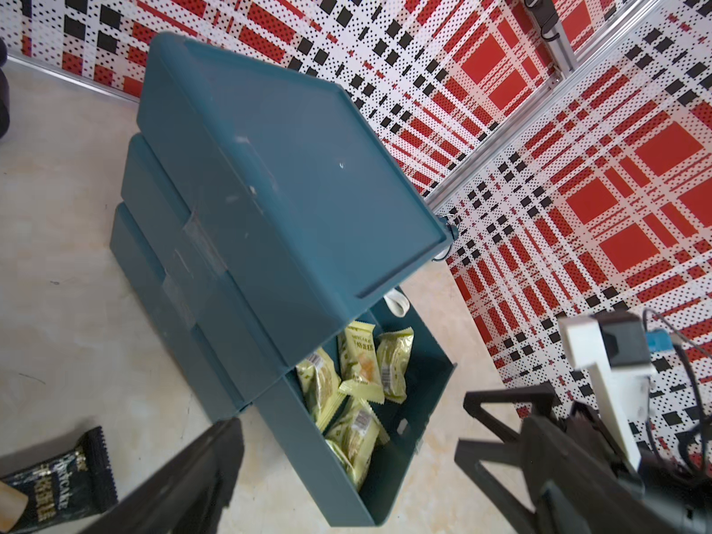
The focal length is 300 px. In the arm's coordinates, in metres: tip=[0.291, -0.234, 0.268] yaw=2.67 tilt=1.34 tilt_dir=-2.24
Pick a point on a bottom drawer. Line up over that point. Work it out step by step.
Bottom drawer: at (349, 508)
Going straight down, the gripper lands at: (322, 461)
Error right in the picture ≈ 0.085 m
Error up in the picture ≈ 0.006 m, ignoring height (the point only appears below the landing spot because of the viewpoint)
Picture right, in the arm's axes = (cos(yaw), sin(yaw)) = (cos(2.67), sin(2.67)) = (-0.891, 0.454)
Picture up, in the arm's axes = (-sin(yaw), cos(yaw)) = (-0.454, -0.891)
Move = error right * picture right + error up * picture up = 0.085 * (-0.891, 0.454) + 0.006 * (-0.454, -0.891) = (-0.078, 0.033) m
Target = tip + move = (0.291, -0.234) + (-0.078, 0.033) = (0.213, -0.201) m
Length of the move = sqrt((-0.078)^2 + 0.033^2) = 0.085 m
Already lined up (within 0.02 m)? 0.085 >= 0.02, so no
